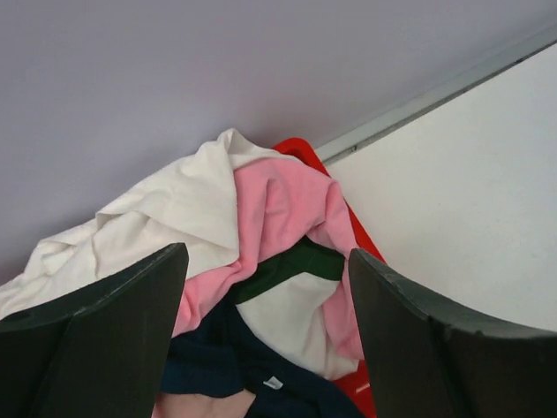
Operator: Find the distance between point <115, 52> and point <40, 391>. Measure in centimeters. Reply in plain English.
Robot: 21.5 centimetres or so.
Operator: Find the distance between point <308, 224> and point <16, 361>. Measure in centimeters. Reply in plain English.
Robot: 29.3 centimetres or so.
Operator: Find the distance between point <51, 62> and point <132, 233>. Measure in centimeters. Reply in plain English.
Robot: 14.2 centimetres or so.
